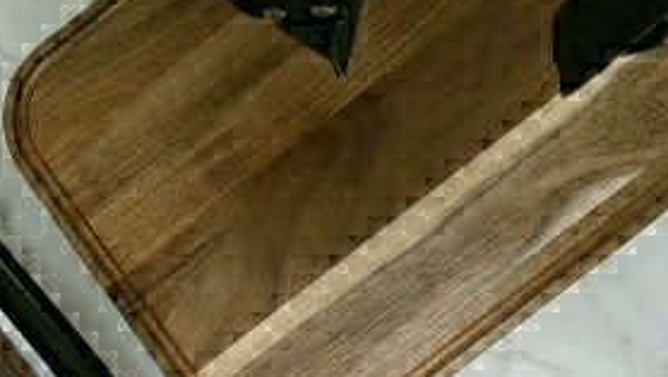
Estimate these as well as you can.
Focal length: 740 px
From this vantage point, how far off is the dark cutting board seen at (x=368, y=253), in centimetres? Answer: 43.2 cm
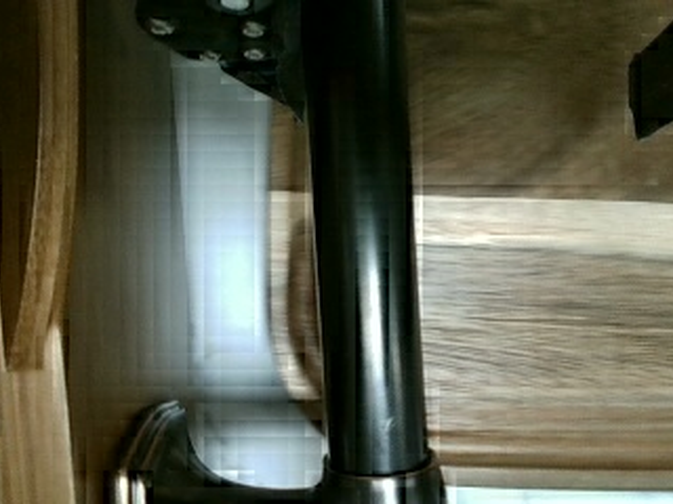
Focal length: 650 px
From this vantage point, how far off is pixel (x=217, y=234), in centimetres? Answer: 19.7 cm
